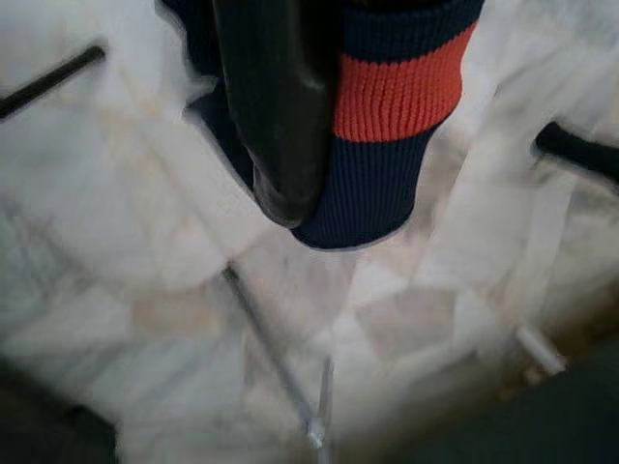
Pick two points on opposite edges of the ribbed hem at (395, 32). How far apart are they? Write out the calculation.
True span ≈ 1.8 cm
Opposite edges: (343, 37), (466, 27)
Apparent span = √((466 − 343)² + (37 − 27)²) = 123 px
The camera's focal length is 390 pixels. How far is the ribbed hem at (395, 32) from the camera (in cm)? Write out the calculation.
Depth = focal length × true span ÷ apparent span = 390 × 1.8 ÷ 123 = 5.7 cm
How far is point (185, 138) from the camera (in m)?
0.667
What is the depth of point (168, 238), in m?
0.762
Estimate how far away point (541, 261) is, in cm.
103.7
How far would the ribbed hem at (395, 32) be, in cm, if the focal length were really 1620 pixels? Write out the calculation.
Depth = focal length × true span ÷ apparent span = 1620 × 1.8 ÷ 123 = 23.7 cm
